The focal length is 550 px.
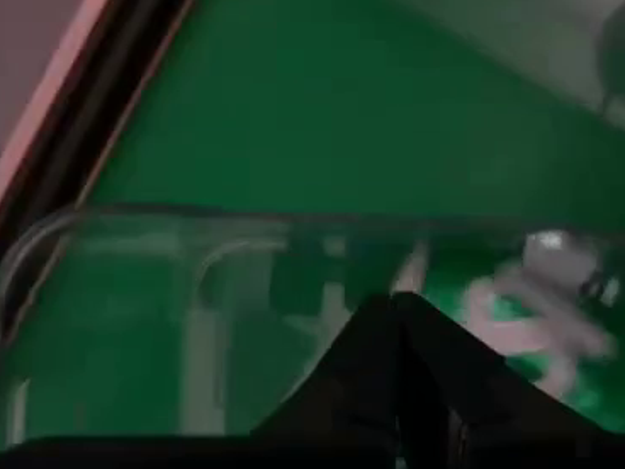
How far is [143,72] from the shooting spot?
0.240 meters

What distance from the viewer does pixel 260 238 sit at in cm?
23.8

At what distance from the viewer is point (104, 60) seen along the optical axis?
22.7 cm

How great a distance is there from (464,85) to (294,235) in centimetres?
9.4

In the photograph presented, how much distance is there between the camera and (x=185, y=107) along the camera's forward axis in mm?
240

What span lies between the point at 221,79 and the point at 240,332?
11.0cm

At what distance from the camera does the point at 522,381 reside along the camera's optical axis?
68 mm

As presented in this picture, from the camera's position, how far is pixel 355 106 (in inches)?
9.05

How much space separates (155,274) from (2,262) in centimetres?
6.7

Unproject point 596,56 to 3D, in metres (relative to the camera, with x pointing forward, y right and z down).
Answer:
(0.215, 0.115, -0.072)

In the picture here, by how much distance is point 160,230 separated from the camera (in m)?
0.244

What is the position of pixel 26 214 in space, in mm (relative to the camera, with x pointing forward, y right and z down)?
(243, -124, -9)

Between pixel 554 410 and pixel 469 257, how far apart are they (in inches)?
6.64

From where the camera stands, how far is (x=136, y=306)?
0.813 feet

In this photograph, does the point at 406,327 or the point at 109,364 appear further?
the point at 109,364

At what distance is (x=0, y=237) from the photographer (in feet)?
0.799

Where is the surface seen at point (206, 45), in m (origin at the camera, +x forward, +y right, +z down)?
(0.238, -0.046, -0.082)

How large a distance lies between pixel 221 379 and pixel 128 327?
48 mm

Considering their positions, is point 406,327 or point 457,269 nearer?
point 406,327

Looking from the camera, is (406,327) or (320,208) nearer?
(406,327)

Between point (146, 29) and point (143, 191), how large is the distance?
6.8 centimetres
